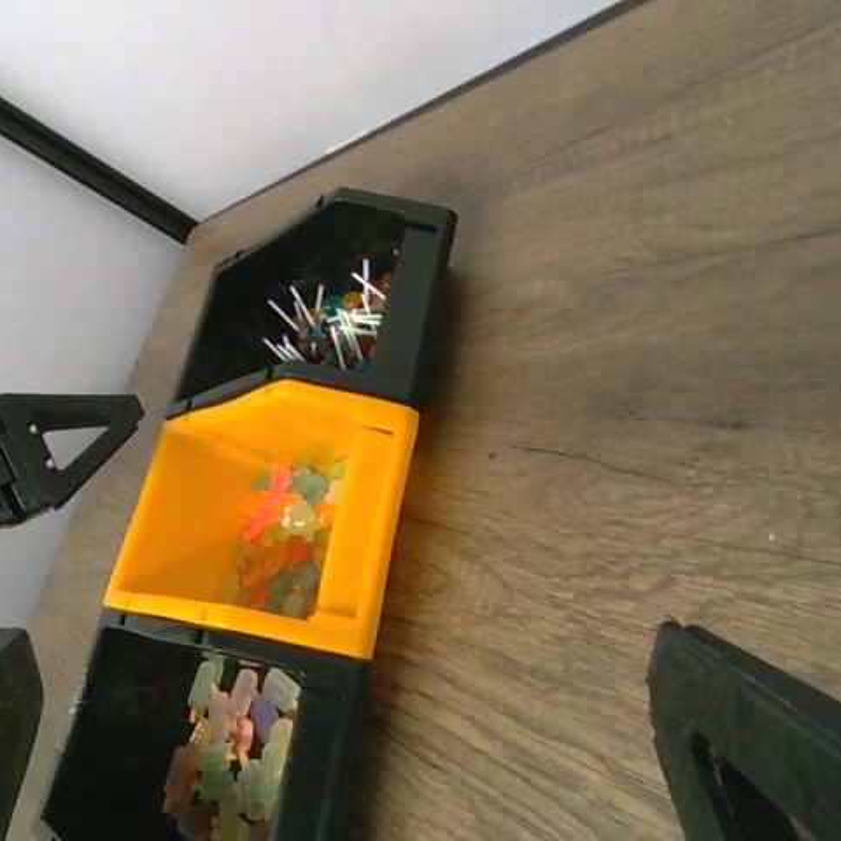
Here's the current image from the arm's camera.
In the wrist view, the vertical jog that puts the tool tip in line with the black bin @ <356, 226> is 0.5 cm up.
Along the tool axis, the black bin @ <356, 226> sits beyond the tool tip by 33.9 cm.
Horizontally, the orange bin @ <177, 561> is offset from the gripper to the left.
The approach-axis offset between the TCP and the orange bin @ <177, 561> is 27.4 cm.
